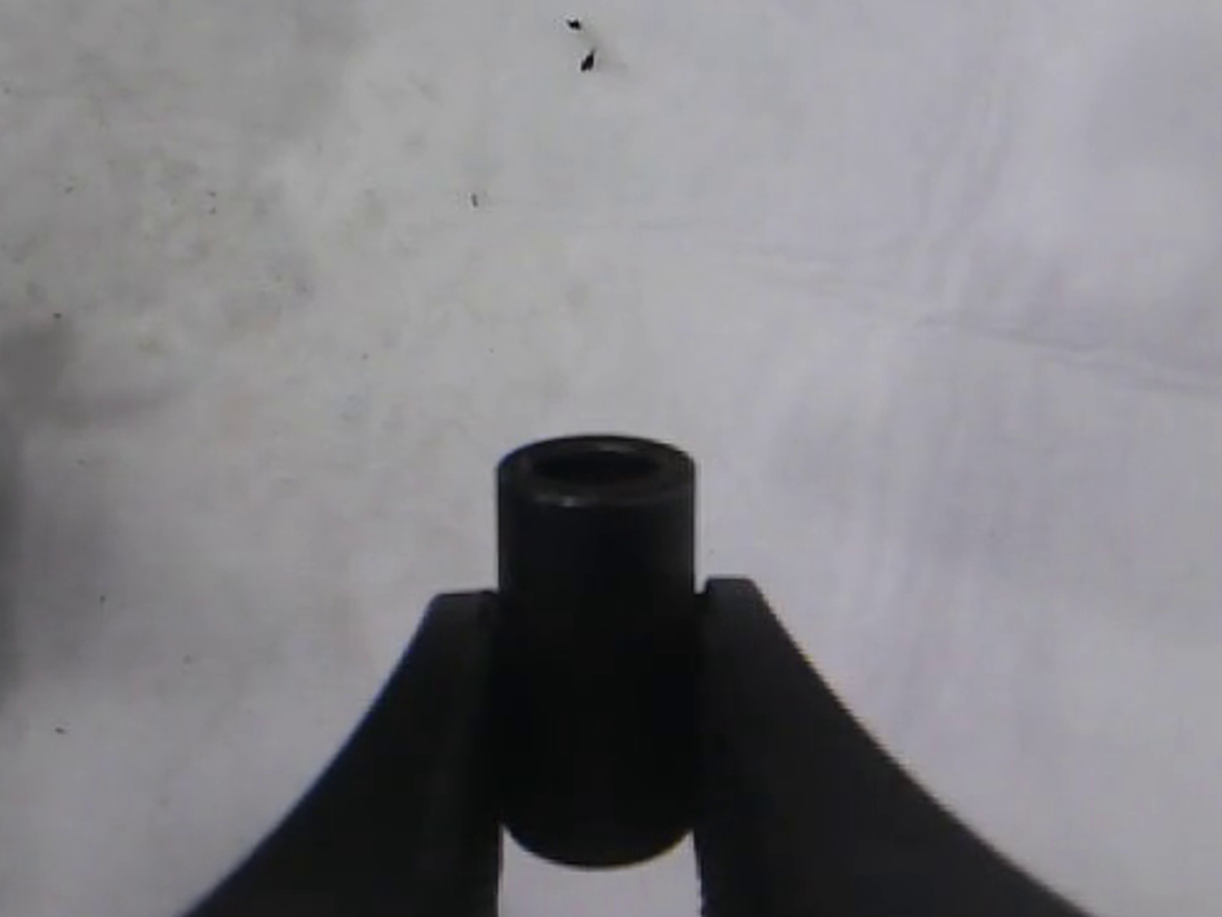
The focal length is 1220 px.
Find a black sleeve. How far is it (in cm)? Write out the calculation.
Pixel: (597, 532)
Edge pixels: (597, 437), (597, 863)
Apparent span = 863 - 437 = 426 px
Actual span ≈ 3.6 cm
Distance = focal length · actual span / apparent span = 1220 · 3.6 / 426 = 10.3 cm
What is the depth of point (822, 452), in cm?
27.8
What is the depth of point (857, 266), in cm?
28.5
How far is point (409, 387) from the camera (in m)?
0.286
